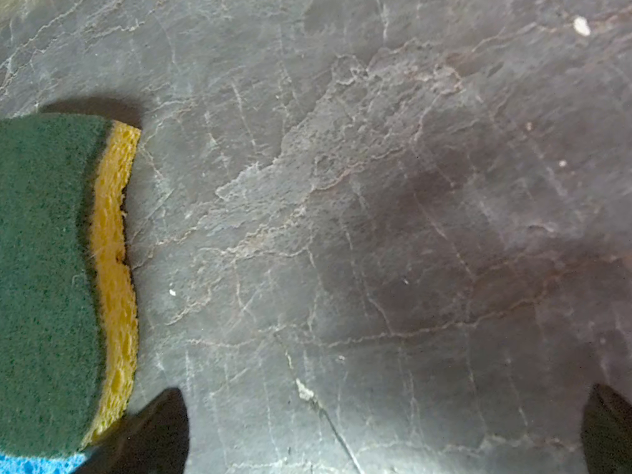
[request] Does the left side of the frame lie nearer to the scourer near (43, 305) than the right side does?
Options: yes | no
[reply] yes
[request] Suppose a fan blew on the scourer from the side that faces the centre of the picture. Which way would it get pushed, right or left?
Options: right | left
[reply] left
